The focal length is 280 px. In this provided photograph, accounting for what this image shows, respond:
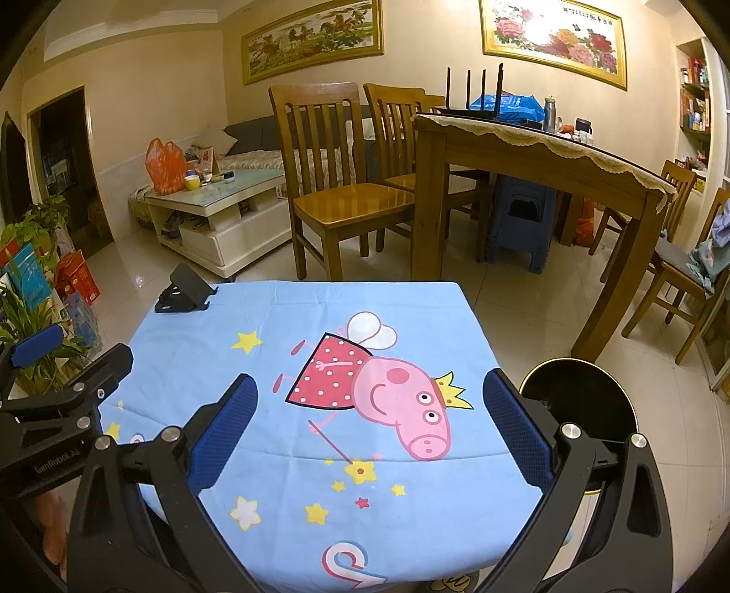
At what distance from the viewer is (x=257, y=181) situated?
4.558 ft

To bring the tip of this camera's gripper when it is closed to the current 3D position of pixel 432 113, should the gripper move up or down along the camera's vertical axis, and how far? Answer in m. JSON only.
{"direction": "up", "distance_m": 0.579}

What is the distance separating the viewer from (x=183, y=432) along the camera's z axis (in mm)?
62

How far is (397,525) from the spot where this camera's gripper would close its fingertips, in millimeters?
200

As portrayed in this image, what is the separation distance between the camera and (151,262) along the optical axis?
1.681m

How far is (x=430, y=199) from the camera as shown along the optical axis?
0.867 metres

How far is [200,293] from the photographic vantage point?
0.494 m

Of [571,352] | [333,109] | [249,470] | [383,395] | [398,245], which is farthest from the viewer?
[398,245]

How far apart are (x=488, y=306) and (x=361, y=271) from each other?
65.5 centimetres

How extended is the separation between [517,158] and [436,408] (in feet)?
2.317

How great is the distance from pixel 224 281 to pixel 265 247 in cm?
32.2

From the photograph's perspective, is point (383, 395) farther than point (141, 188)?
No

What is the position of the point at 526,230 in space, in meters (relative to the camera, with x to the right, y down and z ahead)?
(0.842, -0.336, 1.304)

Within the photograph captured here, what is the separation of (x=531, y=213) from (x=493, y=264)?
37.3 centimetres

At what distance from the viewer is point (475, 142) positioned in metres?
0.686

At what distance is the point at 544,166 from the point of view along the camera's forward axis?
2.025 ft

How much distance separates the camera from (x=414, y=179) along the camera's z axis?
4.338 ft

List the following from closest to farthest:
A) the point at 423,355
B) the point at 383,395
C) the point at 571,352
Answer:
the point at 383,395 → the point at 423,355 → the point at 571,352

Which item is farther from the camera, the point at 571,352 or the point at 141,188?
the point at 141,188

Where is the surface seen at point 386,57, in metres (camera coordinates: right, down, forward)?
(0.160, -2.080, 1.820)

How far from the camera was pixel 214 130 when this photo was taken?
9.208 ft

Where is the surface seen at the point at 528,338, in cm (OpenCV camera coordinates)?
(67.4, 19.3, 103.6)

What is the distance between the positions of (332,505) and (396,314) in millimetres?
307

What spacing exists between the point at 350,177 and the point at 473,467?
127.3cm

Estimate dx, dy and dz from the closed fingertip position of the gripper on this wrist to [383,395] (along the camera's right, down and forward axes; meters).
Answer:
(0.018, 0.092, 0.207)

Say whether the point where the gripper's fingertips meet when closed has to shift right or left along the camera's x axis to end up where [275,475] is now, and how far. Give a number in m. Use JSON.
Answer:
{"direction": "left", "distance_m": 0.102}

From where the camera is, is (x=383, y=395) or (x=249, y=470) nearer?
(x=249, y=470)
